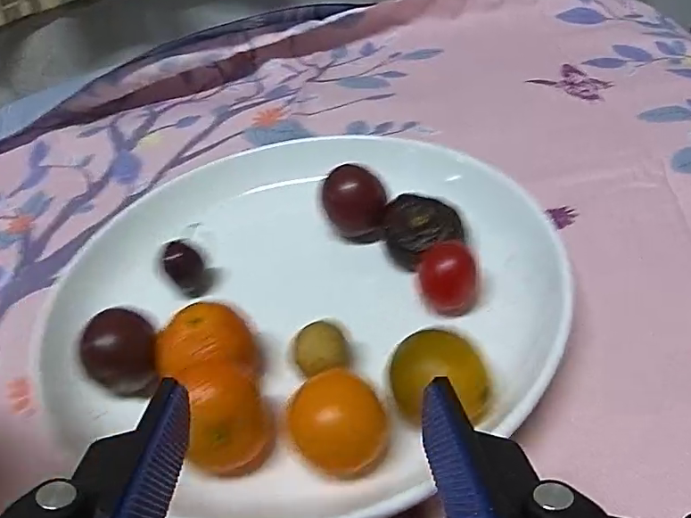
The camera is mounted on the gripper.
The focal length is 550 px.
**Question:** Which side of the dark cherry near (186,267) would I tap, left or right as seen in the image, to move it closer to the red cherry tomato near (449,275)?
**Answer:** Left

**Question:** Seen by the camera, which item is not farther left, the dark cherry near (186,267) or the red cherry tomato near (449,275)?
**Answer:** The red cherry tomato

